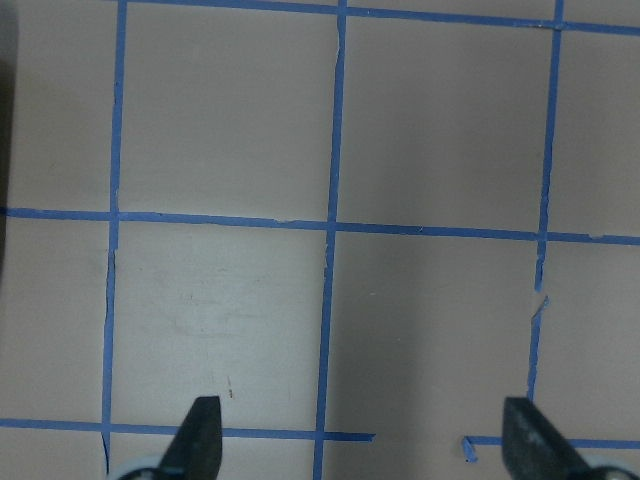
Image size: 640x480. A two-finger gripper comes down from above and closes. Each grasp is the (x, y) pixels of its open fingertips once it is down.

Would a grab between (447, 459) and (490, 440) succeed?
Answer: Yes

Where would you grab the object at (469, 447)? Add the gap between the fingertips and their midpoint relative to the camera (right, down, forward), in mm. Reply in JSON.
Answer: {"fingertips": [[451, 452], [485, 443]], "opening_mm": 42, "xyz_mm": [165, 247, 551]}

